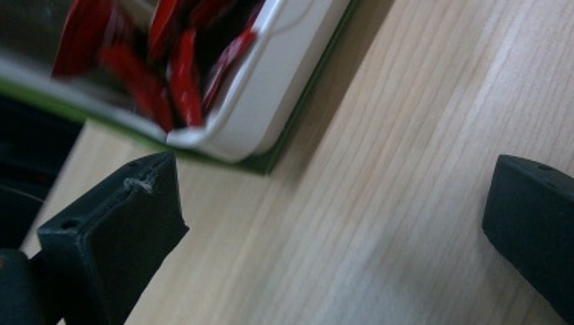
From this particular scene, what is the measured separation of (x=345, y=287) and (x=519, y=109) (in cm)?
8.5

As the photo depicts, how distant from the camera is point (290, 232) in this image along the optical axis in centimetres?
14.9

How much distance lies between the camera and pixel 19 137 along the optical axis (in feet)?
4.698

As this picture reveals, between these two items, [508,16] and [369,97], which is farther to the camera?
[369,97]

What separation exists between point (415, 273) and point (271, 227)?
0.229 feet

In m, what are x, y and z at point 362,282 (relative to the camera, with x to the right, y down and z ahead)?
(0.027, 0.044, 0.120)

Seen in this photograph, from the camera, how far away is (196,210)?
0.659 feet

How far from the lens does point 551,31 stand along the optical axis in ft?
0.339

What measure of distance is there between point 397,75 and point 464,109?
0.034 meters

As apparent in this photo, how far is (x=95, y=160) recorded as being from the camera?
0.346 metres

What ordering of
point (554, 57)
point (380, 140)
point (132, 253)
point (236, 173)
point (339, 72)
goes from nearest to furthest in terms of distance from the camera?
point (132, 253)
point (554, 57)
point (380, 140)
point (339, 72)
point (236, 173)

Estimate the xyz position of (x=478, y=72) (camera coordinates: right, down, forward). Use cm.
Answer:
(6.9, -3.2, 11.6)

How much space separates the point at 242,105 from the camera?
0.106 metres

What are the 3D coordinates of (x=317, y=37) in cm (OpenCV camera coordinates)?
(1.1, -4.6, 12.0)

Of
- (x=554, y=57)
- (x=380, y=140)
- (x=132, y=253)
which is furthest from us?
(x=380, y=140)

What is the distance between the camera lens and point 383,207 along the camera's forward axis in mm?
123

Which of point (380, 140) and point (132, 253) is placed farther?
point (380, 140)

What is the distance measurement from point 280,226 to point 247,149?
5.1cm

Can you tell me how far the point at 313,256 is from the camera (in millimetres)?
137

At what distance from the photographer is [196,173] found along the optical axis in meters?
0.214

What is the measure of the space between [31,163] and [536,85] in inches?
65.54
